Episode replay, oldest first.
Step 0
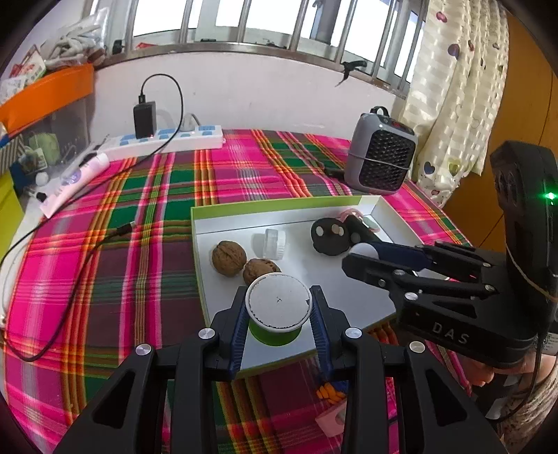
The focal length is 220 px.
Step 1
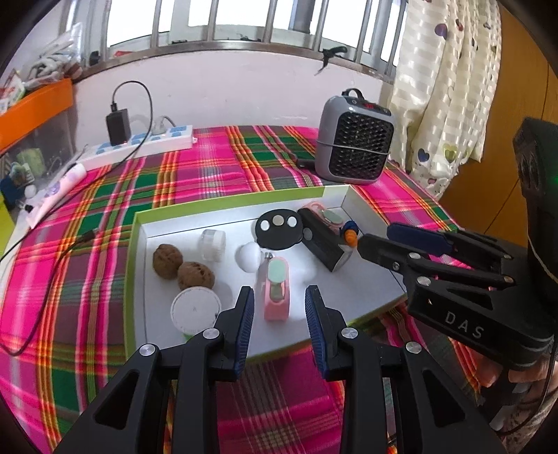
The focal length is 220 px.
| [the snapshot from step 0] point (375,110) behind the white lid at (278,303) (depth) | 0.19 m |
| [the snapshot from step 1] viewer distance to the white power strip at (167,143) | 0.32 m |
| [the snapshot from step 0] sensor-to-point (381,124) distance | 0.25 m |
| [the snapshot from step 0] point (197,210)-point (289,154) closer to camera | Point (197,210) |
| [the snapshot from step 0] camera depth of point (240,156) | 0.36 m |
